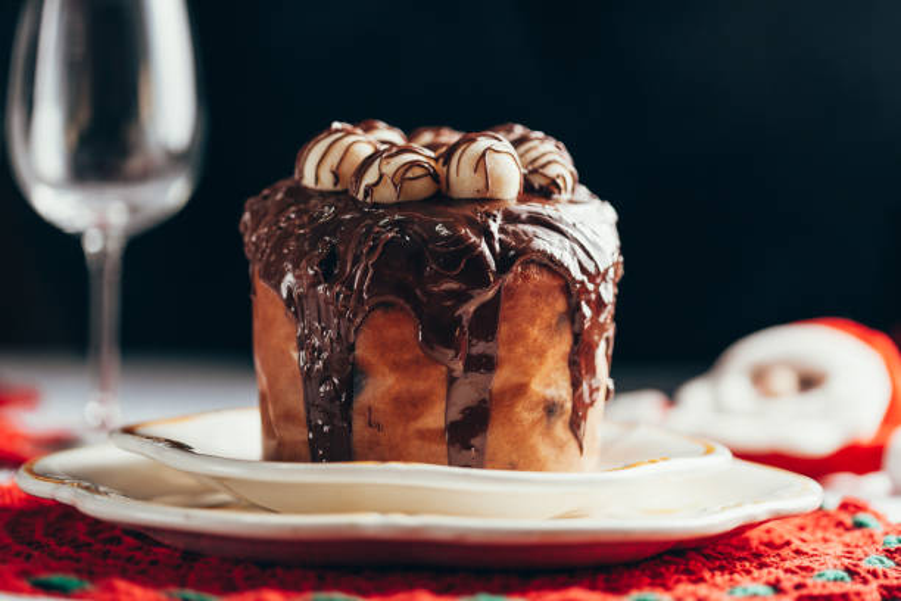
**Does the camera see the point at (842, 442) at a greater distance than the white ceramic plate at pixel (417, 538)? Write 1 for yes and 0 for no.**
1

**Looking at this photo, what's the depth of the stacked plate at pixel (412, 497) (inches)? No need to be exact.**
21

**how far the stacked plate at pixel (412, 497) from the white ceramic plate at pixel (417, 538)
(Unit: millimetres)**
27

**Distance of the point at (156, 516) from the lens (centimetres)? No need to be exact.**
52

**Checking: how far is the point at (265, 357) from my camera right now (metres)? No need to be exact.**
0.62

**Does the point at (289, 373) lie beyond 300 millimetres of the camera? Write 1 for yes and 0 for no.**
1

